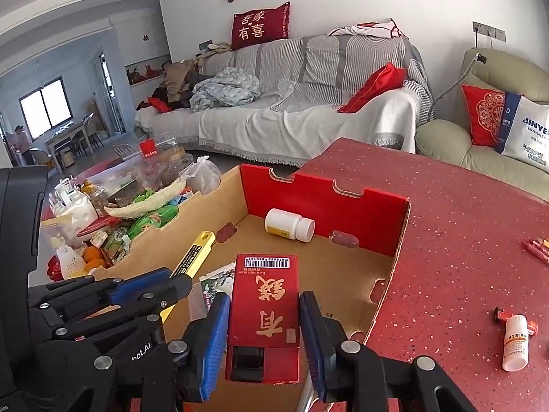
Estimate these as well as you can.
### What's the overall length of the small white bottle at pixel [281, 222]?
0.067 m

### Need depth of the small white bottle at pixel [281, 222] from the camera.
0.334 m

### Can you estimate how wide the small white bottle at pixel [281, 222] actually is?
0.035 m

